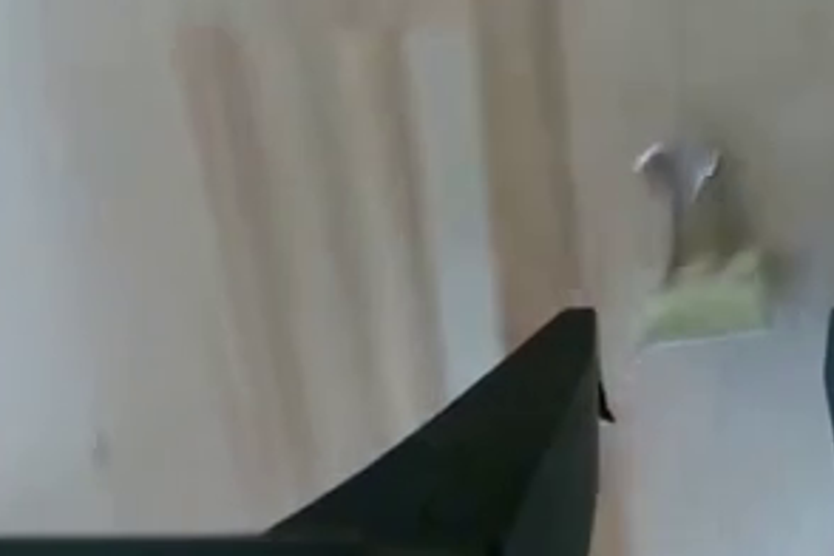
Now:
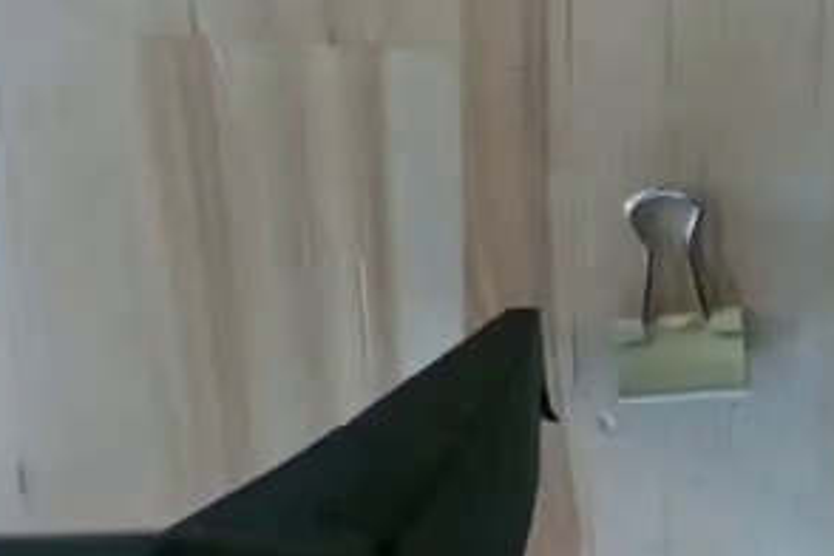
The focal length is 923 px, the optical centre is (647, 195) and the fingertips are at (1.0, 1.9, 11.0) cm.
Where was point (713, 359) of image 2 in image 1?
[732, 303]
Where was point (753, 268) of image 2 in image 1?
[763, 212]
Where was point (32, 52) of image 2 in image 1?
[78, 50]
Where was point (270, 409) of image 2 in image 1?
[323, 378]
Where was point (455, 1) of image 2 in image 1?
out of view
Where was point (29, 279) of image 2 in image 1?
[92, 264]
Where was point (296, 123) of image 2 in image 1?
[327, 101]
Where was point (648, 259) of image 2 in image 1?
[663, 209]
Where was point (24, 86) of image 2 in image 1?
[73, 82]
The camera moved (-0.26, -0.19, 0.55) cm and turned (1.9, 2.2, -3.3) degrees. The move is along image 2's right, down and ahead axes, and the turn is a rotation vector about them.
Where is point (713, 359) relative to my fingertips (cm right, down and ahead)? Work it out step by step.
Match in image 1: (732, 303)
Lens distortion: small
Corrected for the turn = (732, 303) rotated by (-1.9, -2.2, 3.3) degrees = (689, 338)
Shift in x = 689 − 713 = -24 px
Pixels from centre = 689 − 647 = 42 px
Depth = (focal length × move right − pixels from centre × move ahead) / shift = (923 × (-0.26) − 42 × 0.55) / (-24) = (-239.98 − 23.1) / (-24) = -263.08 / (-24) = 11.0 cm
Right of the camera = (x − centre x) × depth / focal length = (713 − 647) × 11.0 / 923 = 0.8 cm
Down from the camera = (y − centre y) × depth / focal length = (359 − 195) × 11.0 / 923 = 2.0 cm
Offset = (right, down, depth) − fingertips = (0.8, 2.0, 11.0) − (1.0, 1.9, 11.0) = (-0.2, 0.1, 0.0) cm
Would the fingertips close on that exact spot? yes
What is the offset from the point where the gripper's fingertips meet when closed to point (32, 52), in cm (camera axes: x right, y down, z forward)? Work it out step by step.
Match in image 1: (78, 50)
Lens distortion: small
Corrected for the turn = (78, 50) rotated by (-1.9, -2.2, 3.3) degrees = (40, 44)
Shift in x = 40 − 32 = 8 px, too small to triangulate
Depth ≈ 11.5 cm
Right of the camera = (x − centre x) × depth / focal length = (32 − 647) × 11.5 / 923 = -7.7 cm
Down from the camera = (y − centre y) × depth / focal length = (52 − 195) × 11.5 / 923 = -1.8 cm
Offset = (right, down, depth) − fingertips = (-7.7, -1.8, 11.5) − (1.0, 1.9, 11.0) = (-8.7, -3.7, 0.5) cm
Would the fingertips close on that exact spot? no
